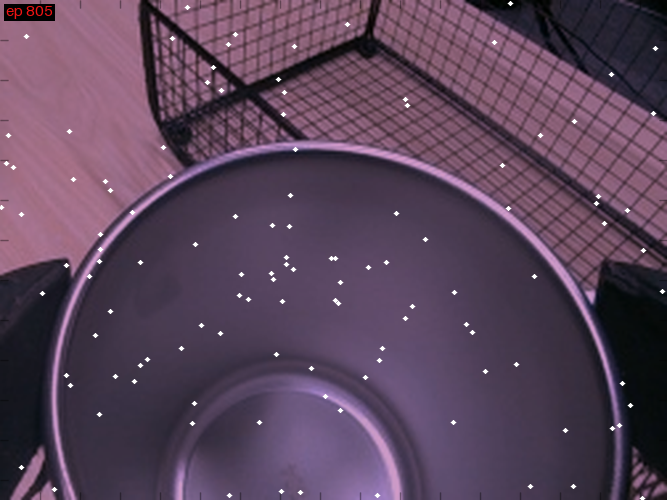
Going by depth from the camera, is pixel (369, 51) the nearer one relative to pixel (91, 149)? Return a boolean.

False

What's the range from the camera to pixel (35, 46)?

0.41 meters, roughly.

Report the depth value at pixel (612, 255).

0.38 meters from the camera.

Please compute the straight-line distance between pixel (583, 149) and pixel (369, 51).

Around 0.18 meters, point to point.

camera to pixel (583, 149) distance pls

About 0.44 meters.

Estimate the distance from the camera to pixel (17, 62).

0.40 meters or so.

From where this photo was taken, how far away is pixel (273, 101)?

Somewhere near 0.42 meters.

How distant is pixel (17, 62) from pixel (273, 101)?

~0.19 meters

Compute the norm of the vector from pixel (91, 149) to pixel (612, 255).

It comes to 0.34 meters.

